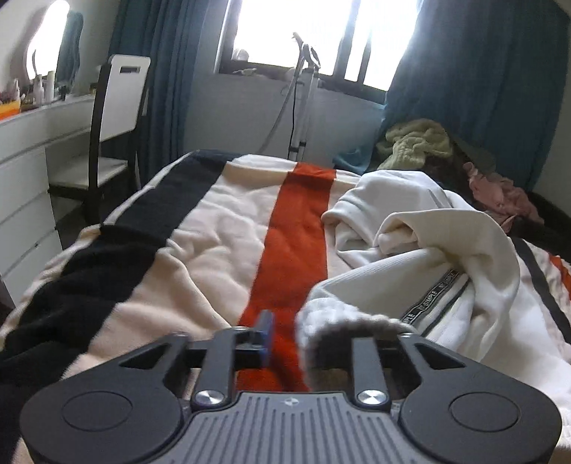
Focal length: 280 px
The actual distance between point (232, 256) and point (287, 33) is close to 1.8 metres.
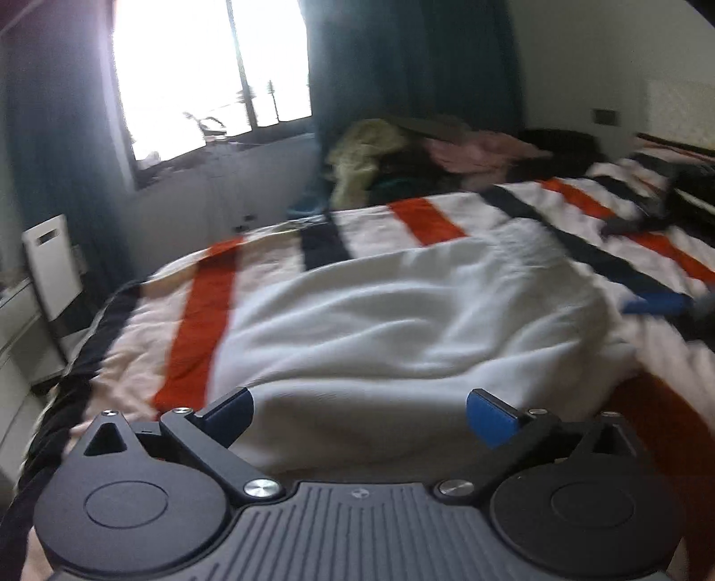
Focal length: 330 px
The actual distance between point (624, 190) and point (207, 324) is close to 1.0 metres.
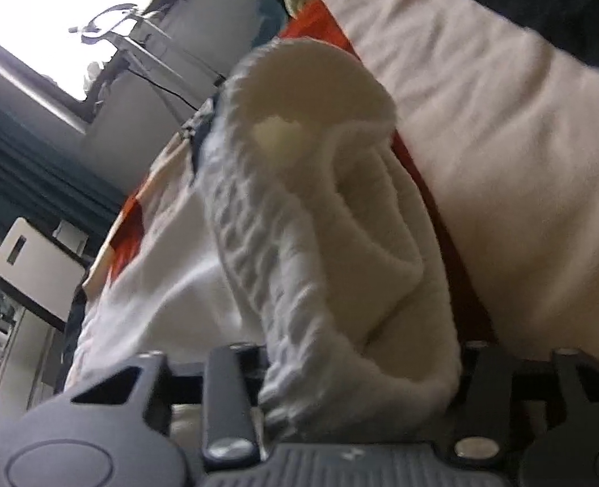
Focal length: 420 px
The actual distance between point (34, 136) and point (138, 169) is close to 0.6 metres.
